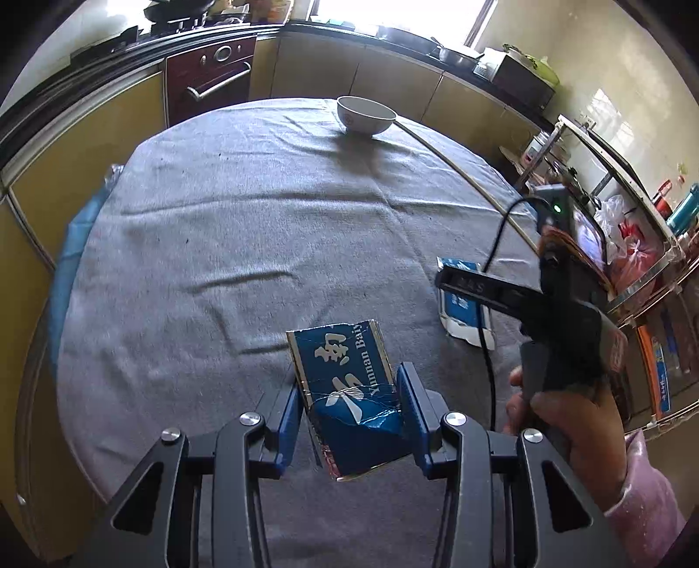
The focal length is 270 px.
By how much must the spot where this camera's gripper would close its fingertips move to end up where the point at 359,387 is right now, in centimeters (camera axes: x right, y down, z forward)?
(0.4, 0.0, -2.7)

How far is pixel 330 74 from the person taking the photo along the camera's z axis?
3.320 ft

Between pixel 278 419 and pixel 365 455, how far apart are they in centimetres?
3.8

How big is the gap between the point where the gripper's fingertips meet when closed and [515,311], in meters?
0.106

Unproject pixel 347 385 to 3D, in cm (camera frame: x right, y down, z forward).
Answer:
(-0.1, 3.4, 10.4)

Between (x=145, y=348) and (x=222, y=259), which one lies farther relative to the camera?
(x=222, y=259)

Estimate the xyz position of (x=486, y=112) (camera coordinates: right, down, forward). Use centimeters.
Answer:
(76.8, -105.1, 107.7)

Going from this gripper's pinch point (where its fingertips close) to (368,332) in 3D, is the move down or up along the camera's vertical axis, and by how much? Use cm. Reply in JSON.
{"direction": "up", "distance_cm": 2.1}

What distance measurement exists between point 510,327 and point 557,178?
86.3 centimetres

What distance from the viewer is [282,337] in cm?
21.3

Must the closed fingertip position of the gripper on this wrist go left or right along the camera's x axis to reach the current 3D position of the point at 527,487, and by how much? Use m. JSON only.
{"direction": "right", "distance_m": 0.046}

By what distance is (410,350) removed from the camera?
0.237m

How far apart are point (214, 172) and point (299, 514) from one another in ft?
1.250

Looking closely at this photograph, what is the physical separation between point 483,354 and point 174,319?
0.301m

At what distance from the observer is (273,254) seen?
0.825 ft

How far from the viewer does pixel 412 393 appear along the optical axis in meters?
0.094

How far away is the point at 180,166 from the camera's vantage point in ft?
0.936

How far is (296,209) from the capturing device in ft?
0.950

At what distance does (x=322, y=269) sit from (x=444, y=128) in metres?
1.459

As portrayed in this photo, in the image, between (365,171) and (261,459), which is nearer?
(261,459)

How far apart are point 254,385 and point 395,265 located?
0.186 m

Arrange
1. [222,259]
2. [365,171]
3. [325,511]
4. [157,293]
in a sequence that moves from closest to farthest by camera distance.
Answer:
[325,511]
[157,293]
[222,259]
[365,171]

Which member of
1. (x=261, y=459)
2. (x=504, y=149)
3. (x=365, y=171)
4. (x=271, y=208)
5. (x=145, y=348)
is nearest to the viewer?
(x=261, y=459)

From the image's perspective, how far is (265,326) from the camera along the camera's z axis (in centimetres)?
21.4

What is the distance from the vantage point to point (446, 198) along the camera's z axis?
1.285 feet

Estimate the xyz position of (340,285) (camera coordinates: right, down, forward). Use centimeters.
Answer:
(-0.8, -1.4, 25.3)
